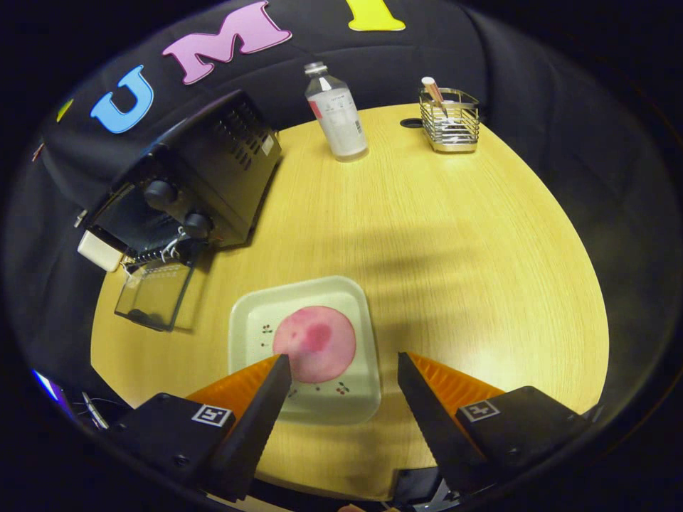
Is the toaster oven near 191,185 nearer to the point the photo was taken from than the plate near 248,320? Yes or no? Yes
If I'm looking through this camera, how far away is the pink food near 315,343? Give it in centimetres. 19.9
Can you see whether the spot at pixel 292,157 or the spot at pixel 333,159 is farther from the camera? spot at pixel 292,157
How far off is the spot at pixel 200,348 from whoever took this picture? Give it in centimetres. 23.8
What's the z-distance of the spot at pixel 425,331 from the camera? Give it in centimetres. 17.5
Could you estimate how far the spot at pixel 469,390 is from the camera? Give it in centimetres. 7.9
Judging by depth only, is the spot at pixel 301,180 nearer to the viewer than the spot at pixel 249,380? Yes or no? No
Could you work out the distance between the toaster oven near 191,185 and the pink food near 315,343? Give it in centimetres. 22.6
